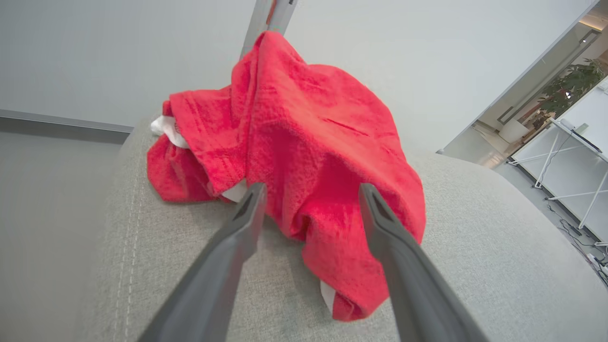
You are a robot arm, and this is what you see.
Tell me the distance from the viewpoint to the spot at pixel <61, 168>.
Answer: The picture puts the spot at pixel <61, 168> at a depth of 49.3 centimeters.
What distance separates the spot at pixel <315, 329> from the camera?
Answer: The estimated depth of the spot at pixel <315, 329> from the camera is 16.3 centimeters.
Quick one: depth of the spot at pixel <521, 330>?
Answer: The camera depth at the spot at pixel <521, 330> is 24.7 centimeters.
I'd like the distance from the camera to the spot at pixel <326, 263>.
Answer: The camera sees the spot at pixel <326, 263> at a depth of 14.7 centimeters.
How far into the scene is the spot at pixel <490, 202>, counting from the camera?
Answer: Seen from the camera, the spot at pixel <490, 202> lies at a depth of 49.2 centimeters.
